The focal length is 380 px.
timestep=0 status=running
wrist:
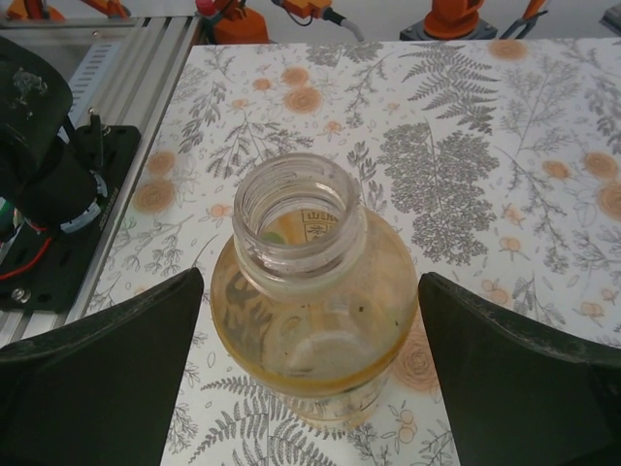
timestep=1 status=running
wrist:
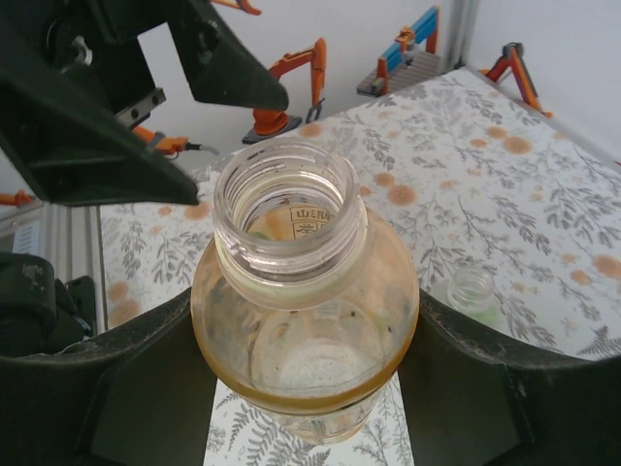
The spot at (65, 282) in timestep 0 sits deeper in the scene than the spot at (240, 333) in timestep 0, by 188 mm.
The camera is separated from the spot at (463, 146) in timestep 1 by 596 mm.
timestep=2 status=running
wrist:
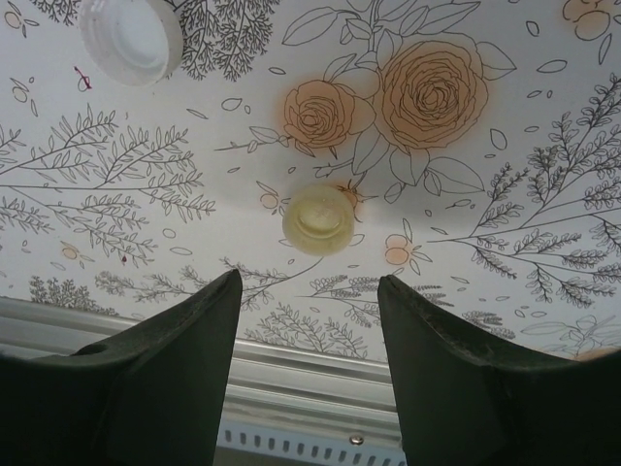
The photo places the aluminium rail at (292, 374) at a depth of 240 mm.
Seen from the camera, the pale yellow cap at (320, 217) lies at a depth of 169 mm.
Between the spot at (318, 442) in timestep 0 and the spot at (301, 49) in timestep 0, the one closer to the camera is the spot at (318, 442) in timestep 0.
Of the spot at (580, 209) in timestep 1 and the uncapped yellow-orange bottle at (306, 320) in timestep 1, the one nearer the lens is the uncapped yellow-orange bottle at (306, 320) in timestep 1.
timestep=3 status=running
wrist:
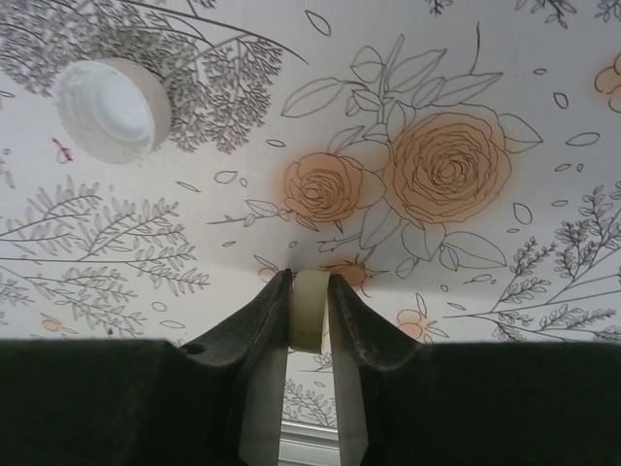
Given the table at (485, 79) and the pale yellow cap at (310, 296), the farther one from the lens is the pale yellow cap.
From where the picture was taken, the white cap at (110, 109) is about 123 mm away.
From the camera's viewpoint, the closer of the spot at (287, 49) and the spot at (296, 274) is the spot at (287, 49).
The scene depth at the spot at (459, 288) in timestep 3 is 147 mm.
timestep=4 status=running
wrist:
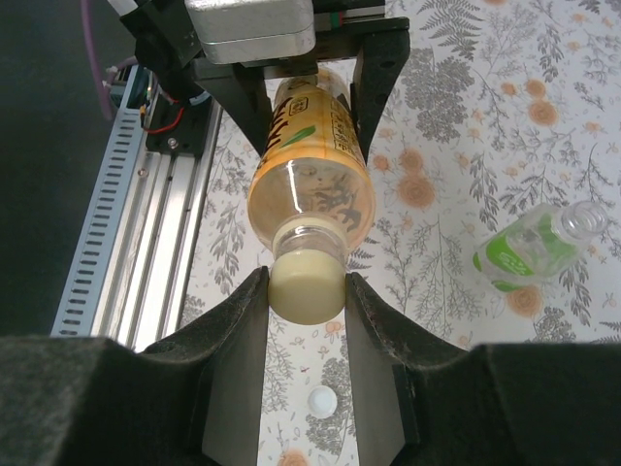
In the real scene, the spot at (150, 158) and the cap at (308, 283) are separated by 403 mm, point to point.
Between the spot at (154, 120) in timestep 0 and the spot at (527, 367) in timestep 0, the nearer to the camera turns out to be the spot at (527, 367) in timestep 0.
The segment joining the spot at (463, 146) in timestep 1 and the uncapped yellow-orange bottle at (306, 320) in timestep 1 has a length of 575 mm.
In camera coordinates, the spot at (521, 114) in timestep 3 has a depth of 112 mm.
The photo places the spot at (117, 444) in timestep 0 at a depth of 87 mm.
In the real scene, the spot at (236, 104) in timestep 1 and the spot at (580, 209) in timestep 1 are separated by 470 mm, point to point.
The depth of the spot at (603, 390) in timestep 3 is 31 mm.
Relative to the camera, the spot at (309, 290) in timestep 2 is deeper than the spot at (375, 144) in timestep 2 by 48 mm.
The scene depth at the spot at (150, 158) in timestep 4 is 471 mm.
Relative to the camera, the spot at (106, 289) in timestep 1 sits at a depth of 514 mm.
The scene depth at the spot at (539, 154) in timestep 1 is 563 mm.
